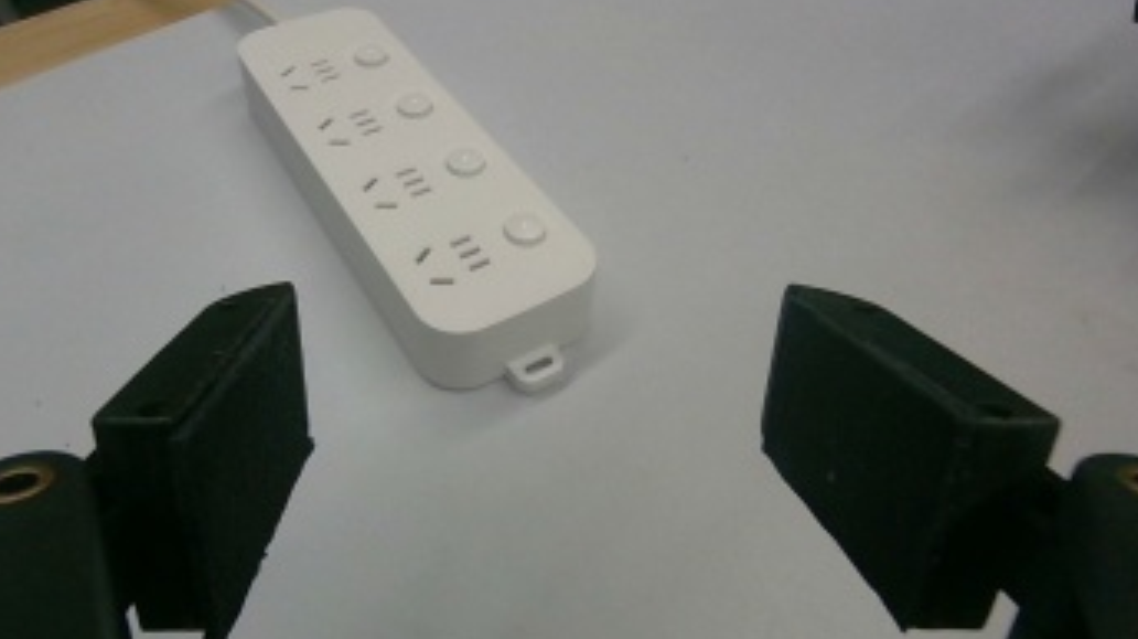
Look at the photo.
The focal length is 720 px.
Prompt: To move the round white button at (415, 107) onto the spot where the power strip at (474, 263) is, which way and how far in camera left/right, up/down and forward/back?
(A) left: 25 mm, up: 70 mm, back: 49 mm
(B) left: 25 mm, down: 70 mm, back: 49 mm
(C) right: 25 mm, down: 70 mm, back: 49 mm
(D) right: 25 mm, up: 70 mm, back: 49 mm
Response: (C) right: 25 mm, down: 70 mm, back: 49 mm

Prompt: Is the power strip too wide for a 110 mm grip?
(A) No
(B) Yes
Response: (A) No

